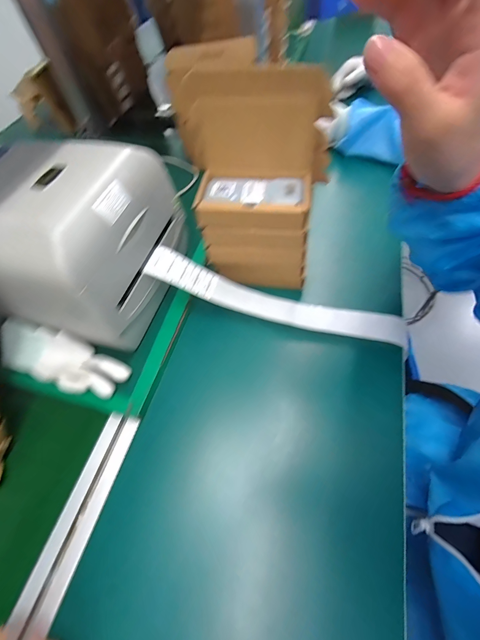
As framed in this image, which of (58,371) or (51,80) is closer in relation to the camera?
(58,371)

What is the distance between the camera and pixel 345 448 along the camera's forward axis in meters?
0.512

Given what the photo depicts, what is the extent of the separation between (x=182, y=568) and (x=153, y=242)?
41.4cm

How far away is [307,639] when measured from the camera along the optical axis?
1.202ft

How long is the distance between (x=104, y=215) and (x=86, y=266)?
5.6 cm

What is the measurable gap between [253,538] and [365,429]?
0.255m

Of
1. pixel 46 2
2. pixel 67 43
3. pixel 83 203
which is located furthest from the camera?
pixel 67 43

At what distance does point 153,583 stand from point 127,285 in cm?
34.0

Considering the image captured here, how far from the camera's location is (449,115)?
14.4 centimetres

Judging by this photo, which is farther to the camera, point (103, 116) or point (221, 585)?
point (103, 116)

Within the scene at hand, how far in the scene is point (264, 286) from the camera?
1.425 ft

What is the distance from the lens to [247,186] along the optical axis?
36.8cm

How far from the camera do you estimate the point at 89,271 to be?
0.279 metres

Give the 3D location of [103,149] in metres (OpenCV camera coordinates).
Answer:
(-0.148, -0.185, 0.313)

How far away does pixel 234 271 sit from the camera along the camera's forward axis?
0.413 metres

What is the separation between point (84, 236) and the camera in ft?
0.896

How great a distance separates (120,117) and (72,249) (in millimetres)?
693

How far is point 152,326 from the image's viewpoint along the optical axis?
0.398m

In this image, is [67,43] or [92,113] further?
[92,113]

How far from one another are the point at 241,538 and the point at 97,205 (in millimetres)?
484

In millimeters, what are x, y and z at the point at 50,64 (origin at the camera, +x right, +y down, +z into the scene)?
(-402, -539, 608)

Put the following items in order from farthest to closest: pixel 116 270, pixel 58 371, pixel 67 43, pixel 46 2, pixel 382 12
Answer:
pixel 67 43 > pixel 46 2 > pixel 58 371 > pixel 116 270 > pixel 382 12

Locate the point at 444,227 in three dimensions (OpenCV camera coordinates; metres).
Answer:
(0.153, -0.069, 0.215)
